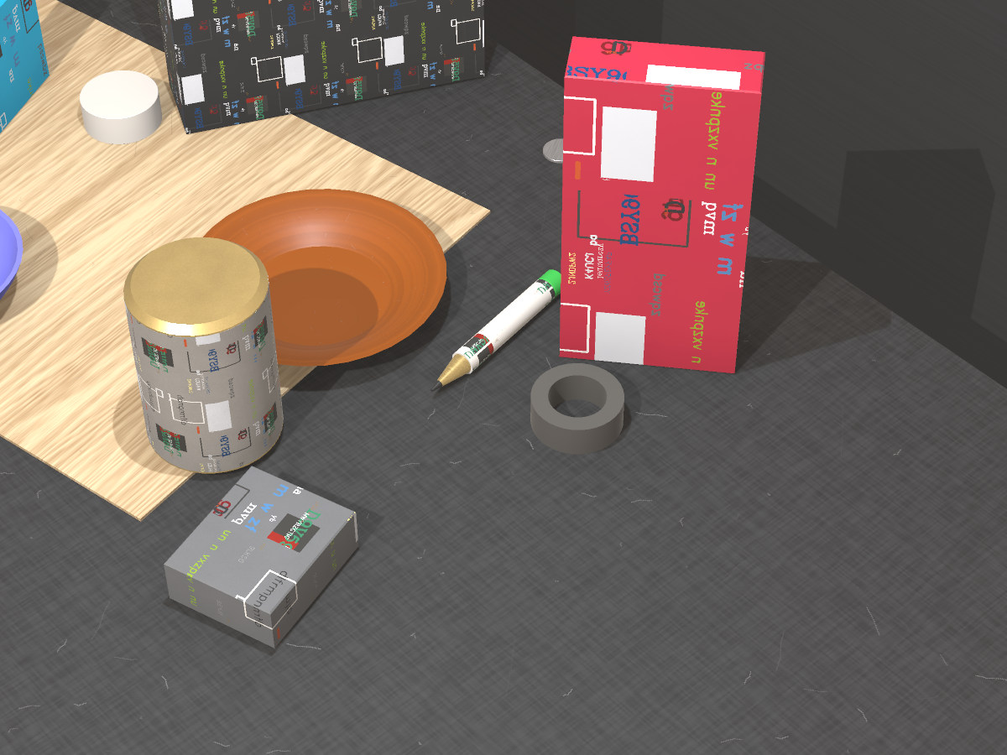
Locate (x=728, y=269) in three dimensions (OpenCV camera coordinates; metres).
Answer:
(0.120, -0.058, 1.197)

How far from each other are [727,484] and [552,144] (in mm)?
297

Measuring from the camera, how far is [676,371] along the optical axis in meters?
1.254

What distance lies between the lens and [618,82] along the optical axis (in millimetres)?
1119

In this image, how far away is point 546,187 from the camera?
1.366 m

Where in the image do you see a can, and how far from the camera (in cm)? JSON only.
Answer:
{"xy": [205, 354], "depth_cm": 113.0}

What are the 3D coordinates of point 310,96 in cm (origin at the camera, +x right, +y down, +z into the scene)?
(-12.1, -17.7, 140.9)

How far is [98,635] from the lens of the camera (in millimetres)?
1123

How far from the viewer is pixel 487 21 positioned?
75.22 inches

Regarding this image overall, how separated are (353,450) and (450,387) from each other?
0.230ft

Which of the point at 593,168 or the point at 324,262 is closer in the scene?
the point at 593,168

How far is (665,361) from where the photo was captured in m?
1.252

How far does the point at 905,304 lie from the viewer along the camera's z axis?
166.1cm

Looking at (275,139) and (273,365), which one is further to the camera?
(275,139)

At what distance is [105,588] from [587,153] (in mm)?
333

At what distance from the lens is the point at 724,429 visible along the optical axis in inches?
48.09

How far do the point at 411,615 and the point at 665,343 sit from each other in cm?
22.4

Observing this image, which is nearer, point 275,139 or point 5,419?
point 5,419
